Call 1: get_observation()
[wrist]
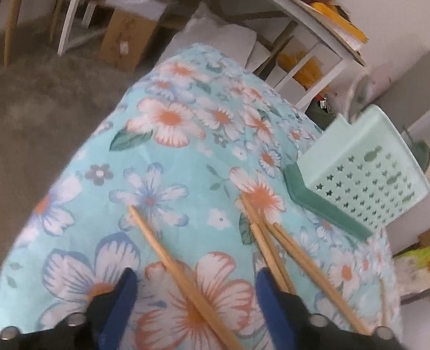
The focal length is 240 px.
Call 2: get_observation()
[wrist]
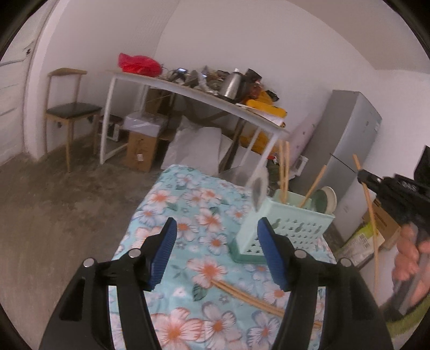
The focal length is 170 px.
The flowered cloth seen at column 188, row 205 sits 358 mm from the camera.
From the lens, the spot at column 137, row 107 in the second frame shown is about 1881 mm away.
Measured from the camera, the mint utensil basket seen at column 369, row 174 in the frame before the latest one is 232 mm away.
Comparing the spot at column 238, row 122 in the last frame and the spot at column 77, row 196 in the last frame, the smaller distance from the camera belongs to the spot at column 77, row 196 in the last frame.
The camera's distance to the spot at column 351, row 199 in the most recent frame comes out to 1636 mm.
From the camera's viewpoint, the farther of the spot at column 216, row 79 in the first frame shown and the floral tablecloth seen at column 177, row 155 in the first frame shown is the spot at column 216, row 79 in the first frame shown.
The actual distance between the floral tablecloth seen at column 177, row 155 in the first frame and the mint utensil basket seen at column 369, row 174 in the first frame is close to 209 mm.
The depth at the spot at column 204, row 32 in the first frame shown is 1109 mm.
